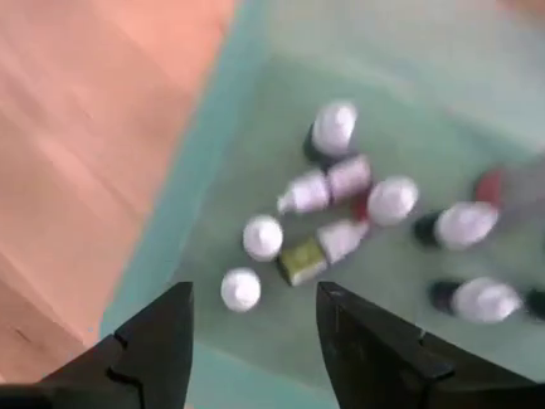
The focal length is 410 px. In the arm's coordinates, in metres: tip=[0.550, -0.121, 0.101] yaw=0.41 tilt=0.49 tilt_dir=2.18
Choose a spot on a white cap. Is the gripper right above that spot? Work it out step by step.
White cap: pixel (241, 290)
Where the gripper would land: (259, 288)
Offset right in the image ≈ -0.009 m
Offset up in the image ≈ 0.000 m
Image right, in the arm's axes = (cos(yaw), sin(yaw)) = (cos(0.41), sin(0.41)) = (0.917, 0.399)
Image up, in the arm's axes = (-sin(yaw), cos(yaw)) = (-0.399, 0.917)
Move = offset right · image right + offset up · image up = -0.009 · (0.917, 0.399) + 0.000 · (-0.399, 0.917) = (-0.008, -0.004) m
Goal = tip + move = (0.550, -0.121) + (-0.008, -0.004) = (0.542, -0.125) m
Length of the move = √((-0.008)² + (-0.004)²) = 0.009 m
Lined up (within 0.02 m)? 0.009 < 0.02, so yes
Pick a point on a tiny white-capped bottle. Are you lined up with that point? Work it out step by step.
Tiny white-capped bottle: pixel (262, 234)
Where the gripper would land: (259, 288)
Offset right in the image ≈ 0.002 m
Offset up in the image ≈ 0.027 m
Image right, in the arm's axes = (cos(yaw), sin(yaw)) = (cos(0.41), sin(0.41)) = (0.917, 0.399)
Image up, in the arm's axes = (-sin(yaw), cos(yaw)) = (-0.399, 0.917)
Move = offset right · image right + offset up · image up = 0.002 · (0.917, 0.399) + 0.027 · (-0.399, 0.917) = (-0.009, 0.026) m
Goal = tip + move = (0.550, -0.121) + (-0.009, 0.026) = (0.541, -0.095) m
Length of the move = √((-0.009)² + 0.026²) = 0.028 m
Lined up (within 0.02 m)? 0.028 ≥ 0.02, so no
